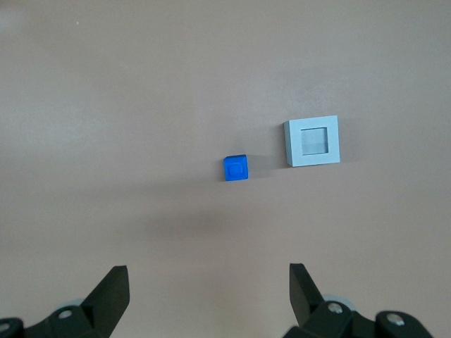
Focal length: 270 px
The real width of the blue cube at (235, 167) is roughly two inches.
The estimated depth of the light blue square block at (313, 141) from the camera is twenty-one inches.
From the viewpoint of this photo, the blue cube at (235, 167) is twenty-one inches away.
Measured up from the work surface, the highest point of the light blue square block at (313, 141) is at three inches.
